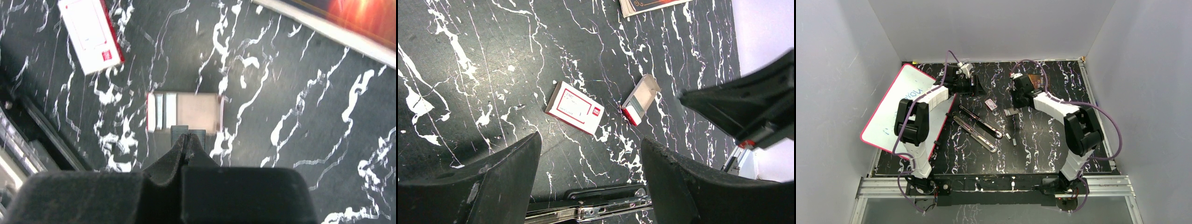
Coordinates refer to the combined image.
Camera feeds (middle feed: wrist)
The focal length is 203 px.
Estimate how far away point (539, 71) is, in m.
0.218
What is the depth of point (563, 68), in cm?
23.5
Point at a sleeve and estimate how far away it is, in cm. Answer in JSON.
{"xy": [574, 107], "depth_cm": 23.4}
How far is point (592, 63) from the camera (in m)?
0.260
